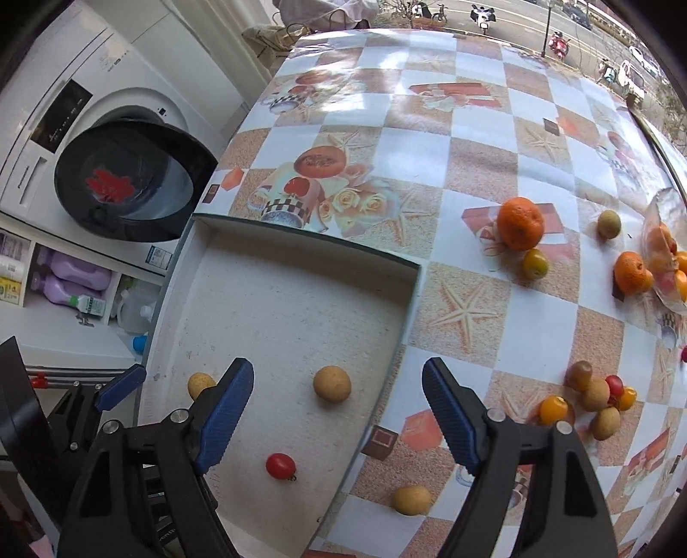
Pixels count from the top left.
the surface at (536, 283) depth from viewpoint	157 millimetres.
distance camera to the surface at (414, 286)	162 millimetres.
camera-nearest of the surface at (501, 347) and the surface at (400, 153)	The surface at (501, 347).
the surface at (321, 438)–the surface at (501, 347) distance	146 millimetres.
